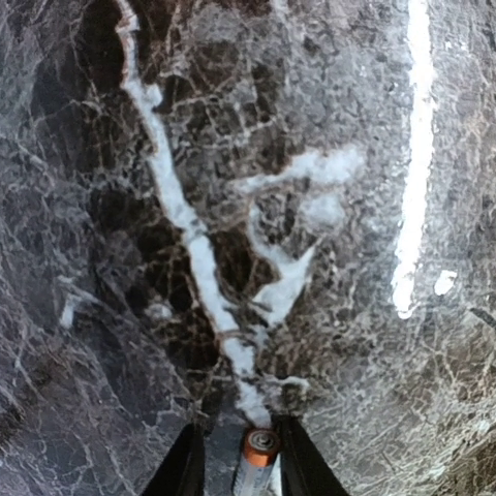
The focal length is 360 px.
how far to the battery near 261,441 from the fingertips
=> 0.6 centimetres
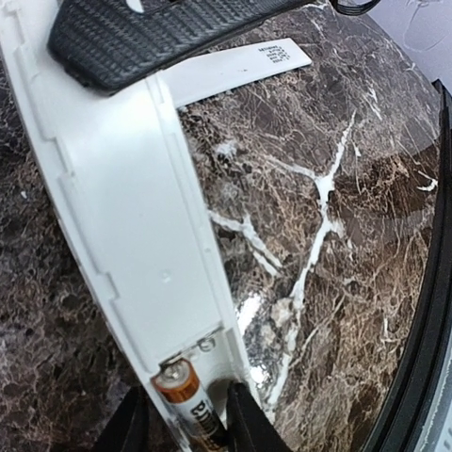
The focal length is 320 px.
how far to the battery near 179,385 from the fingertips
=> 2.9 centimetres
